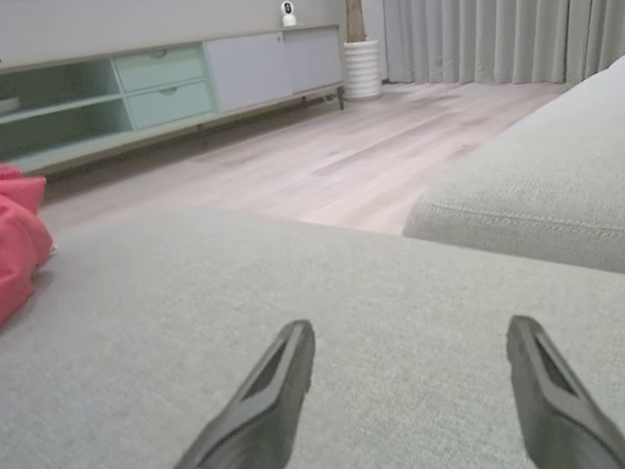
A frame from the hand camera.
Would you say pixel <297, 116> lies more than 2.6 metres from where the camera is? Format: JSON
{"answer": true}
Would you say pixel <483, 75> lies more than 9 metres from where the camera is? Format: JSON
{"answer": false}
Would you say the low cabinet at <100, 100> lies more than 0.9 metres from where the camera is? Format: JSON
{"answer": true}
Would you say pixel <378, 161> lies more than 4 metres from where the camera is? Format: JSON
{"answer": false}
Would you say pixel <136, 144> lies more than 2 metres from where the camera is? Format: JSON
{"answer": true}
